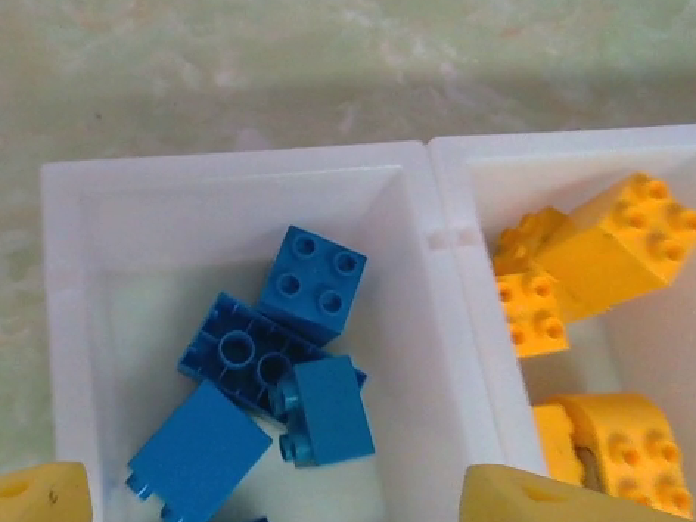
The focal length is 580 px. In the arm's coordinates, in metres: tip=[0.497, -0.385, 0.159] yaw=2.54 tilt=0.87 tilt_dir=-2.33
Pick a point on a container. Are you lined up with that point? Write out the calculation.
Container: at (148, 238)
Spot straight below the gripper: (218, 469)
Error right in the image ≈ -0.030 m
Error up in the image ≈ 0.080 m
Image right, in the arm's axes = (cos(yaw), sin(yaw)) = (cos(2.54), sin(2.54)) = (-0.824, 0.566)
Image up, in the arm's axes = (-sin(yaw), cos(yaw)) = (-0.566, -0.824)
Move = error right × image right + error up × image up = -0.030 × (-0.824, 0.566) + 0.080 × (-0.566, -0.824) = (-0.021, -0.083) m
Target = tip + move = (0.497, -0.385) + (-0.021, -0.083) = (0.476, -0.468) m
Distance to move = √((-0.021)² + (-0.083)²) = 0.086 m
Lined up (within 0.02 m)? 0.086 ≥ 0.02, so no
